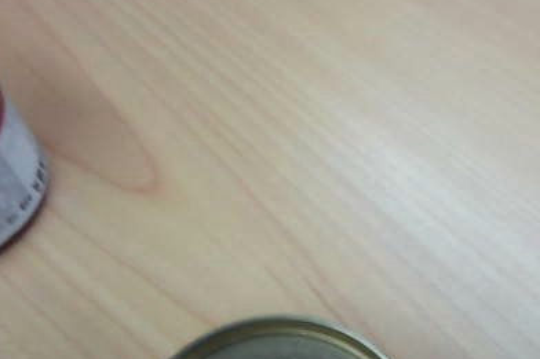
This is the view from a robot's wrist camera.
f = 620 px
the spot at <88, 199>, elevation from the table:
0.0 cm
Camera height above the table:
15.6 cm
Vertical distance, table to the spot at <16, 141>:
2.7 cm
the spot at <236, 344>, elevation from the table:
3.9 cm
